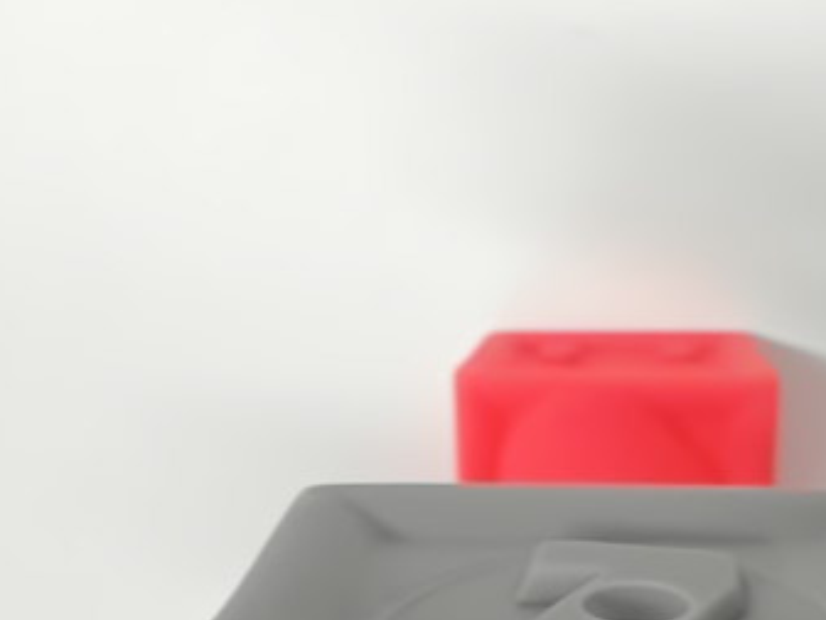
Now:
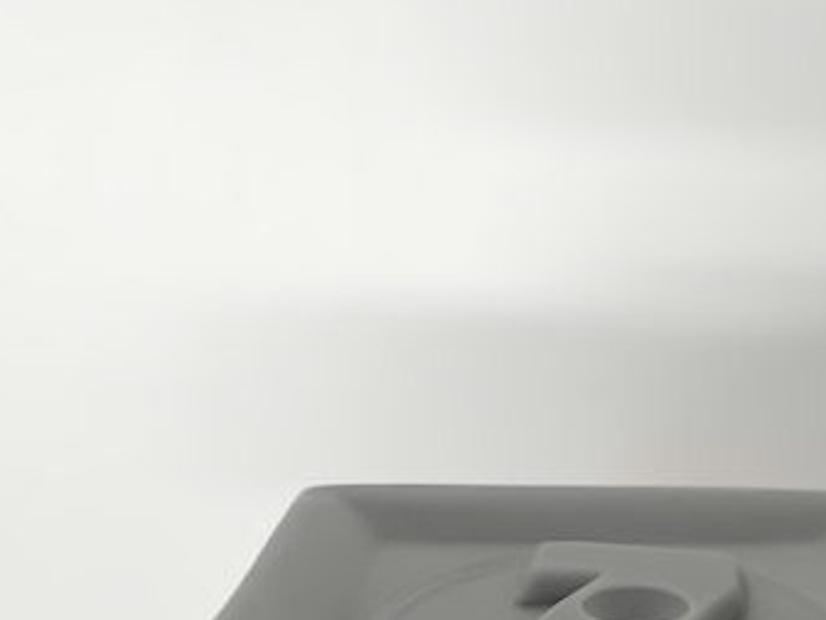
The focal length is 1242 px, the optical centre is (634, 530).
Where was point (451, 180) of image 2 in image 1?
out of view
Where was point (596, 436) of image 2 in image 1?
[575, 94]
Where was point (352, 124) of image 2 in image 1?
out of view
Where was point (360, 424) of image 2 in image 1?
[317, 1]
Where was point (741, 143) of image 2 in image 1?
out of view
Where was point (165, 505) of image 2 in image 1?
[71, 33]
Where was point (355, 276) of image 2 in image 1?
out of view
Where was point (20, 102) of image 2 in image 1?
out of view
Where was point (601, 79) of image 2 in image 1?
out of view
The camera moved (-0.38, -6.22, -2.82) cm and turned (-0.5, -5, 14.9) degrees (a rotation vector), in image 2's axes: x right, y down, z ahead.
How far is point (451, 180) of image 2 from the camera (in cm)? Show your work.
In image 1: out of view, so can't triangulate
Depth by eye ≈ 25.3 cm
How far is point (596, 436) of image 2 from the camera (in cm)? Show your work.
In image 1: (575, 94)
Lens distortion: small
Corrected for the turn = (575, 94) rotated by (0.5, 5, -14.9) degrees = (571, 100)
Parallax in y = 100 - 436 = -336 px
Pixels from centre = 100 - 530 = -430 px
Depth = (focal length · move down - pixels from centre · move ahead) / parallax = (1242 · (-6.22) - (-430) · (-2.82)) / (-336) = (-7725.24 - 1212.6) / (-336) = -8937.84 / (-336) = 26.6 cm
